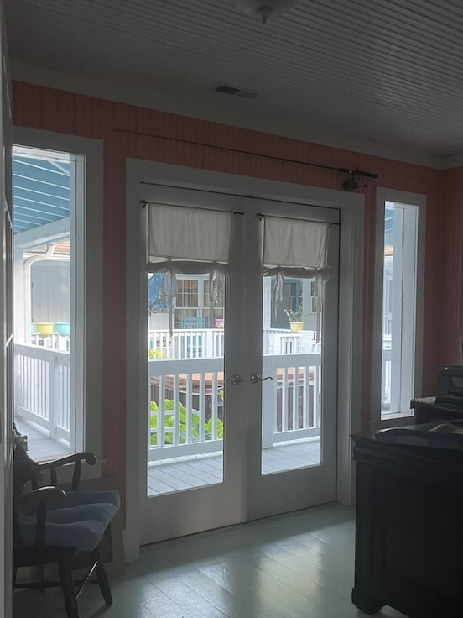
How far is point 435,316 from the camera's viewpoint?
196 inches

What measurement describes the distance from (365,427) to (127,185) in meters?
2.50

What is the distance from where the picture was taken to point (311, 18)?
2599 mm

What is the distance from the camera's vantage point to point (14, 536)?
2441mm

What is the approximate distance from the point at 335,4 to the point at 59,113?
157 cm

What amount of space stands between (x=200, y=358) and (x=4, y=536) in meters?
2.42

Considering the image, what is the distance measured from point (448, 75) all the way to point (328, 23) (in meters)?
0.96

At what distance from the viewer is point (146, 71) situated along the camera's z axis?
10.7ft

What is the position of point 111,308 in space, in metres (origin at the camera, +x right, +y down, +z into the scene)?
(-0.69, 0.00, 3.47)

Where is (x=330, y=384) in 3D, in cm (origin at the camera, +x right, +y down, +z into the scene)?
(75, 56, 451)

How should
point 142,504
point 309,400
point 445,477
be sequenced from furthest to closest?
point 309,400 → point 142,504 → point 445,477

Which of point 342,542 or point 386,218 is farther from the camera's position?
point 386,218

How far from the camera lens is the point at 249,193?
4.00m

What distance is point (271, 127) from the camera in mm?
4036

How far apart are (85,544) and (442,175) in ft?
13.1

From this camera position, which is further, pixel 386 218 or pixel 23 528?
pixel 386 218

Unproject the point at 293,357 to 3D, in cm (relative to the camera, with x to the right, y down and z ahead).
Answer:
(45, 35, 435)

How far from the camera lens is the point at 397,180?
4.69 meters

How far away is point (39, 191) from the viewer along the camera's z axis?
15.0 feet

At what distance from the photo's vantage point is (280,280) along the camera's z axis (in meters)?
4.21

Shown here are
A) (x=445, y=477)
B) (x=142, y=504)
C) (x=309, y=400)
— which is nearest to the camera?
(x=445, y=477)

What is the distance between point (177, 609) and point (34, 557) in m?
0.84
